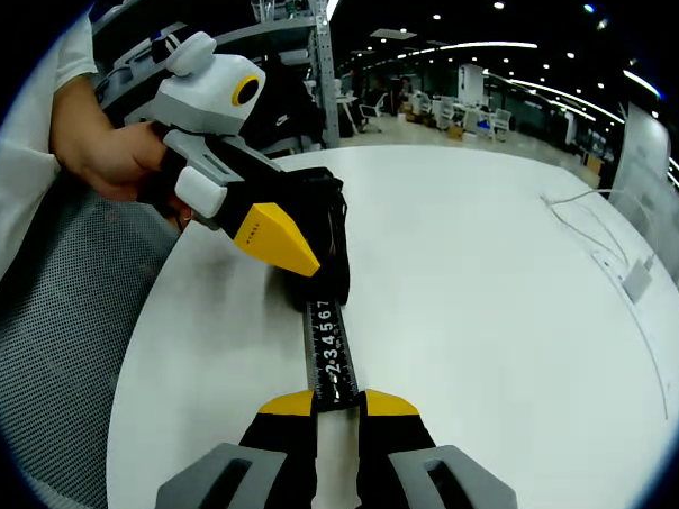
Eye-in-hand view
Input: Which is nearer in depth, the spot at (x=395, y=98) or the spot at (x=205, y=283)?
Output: spot at (x=205, y=283)
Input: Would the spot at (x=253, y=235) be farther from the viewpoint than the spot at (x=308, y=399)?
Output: yes
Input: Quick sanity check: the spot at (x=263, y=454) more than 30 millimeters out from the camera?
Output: yes
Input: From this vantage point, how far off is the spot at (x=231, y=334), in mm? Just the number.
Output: 157
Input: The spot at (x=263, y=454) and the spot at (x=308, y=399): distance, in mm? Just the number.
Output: 40
